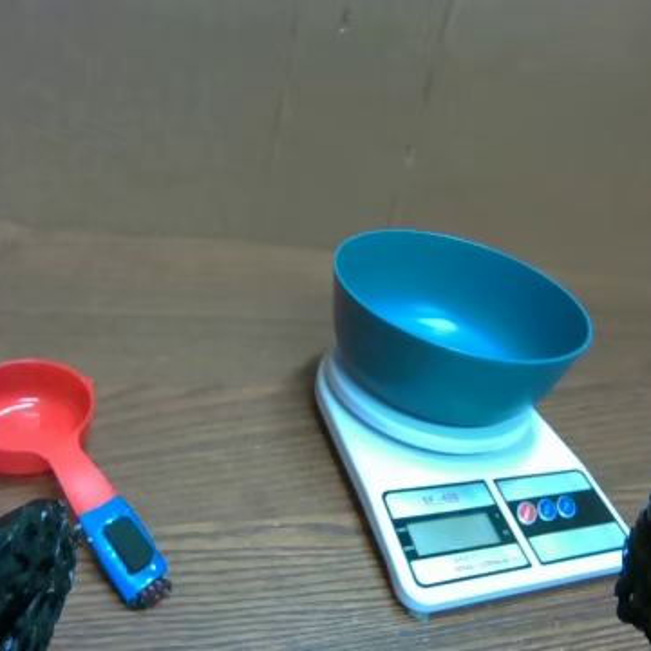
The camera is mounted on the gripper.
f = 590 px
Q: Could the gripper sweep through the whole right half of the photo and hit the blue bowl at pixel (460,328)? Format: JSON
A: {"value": "yes"}
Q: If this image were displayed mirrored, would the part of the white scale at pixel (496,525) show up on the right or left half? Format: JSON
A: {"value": "left"}
